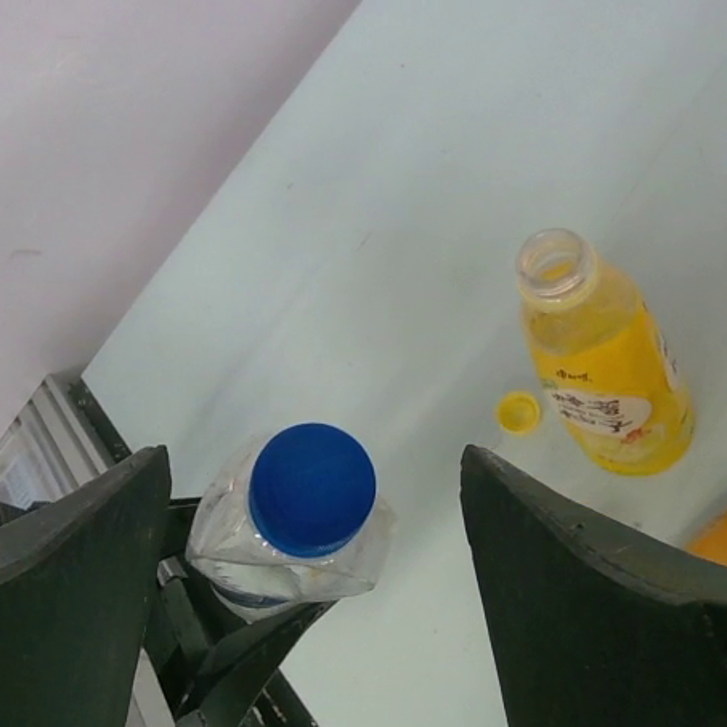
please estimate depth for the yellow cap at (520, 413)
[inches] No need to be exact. 17 in
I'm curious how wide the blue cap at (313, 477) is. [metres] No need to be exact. 0.03 m
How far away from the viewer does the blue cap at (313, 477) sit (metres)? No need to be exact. 0.15 m
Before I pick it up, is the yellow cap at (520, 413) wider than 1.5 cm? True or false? true
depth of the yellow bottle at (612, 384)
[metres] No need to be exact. 0.28 m
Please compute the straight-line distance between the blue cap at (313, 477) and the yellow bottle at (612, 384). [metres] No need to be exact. 0.18 m
